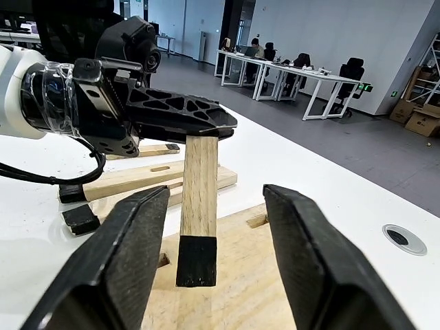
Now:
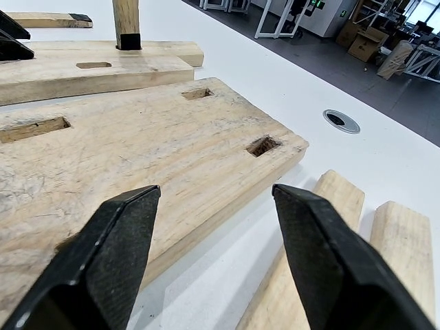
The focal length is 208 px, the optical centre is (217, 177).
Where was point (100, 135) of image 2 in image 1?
hidden
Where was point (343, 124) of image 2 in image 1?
[407, 243]
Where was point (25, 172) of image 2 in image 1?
hidden
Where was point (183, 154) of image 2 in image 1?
[250, 293]
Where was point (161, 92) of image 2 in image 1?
[231, 222]
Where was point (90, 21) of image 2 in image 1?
[178, 149]
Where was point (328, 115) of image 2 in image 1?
[388, 231]
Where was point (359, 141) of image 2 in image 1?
[427, 264]
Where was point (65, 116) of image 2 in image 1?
[166, 252]
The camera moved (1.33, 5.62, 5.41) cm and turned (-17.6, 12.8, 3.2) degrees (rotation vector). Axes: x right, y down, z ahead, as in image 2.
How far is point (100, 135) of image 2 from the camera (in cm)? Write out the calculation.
Same point in image 1: hidden, so can't triangulate
Depth ≈ 14.3 cm
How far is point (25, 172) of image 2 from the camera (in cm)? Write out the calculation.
Same point in image 1: hidden, so can't triangulate
Depth ≈ 11.1 cm
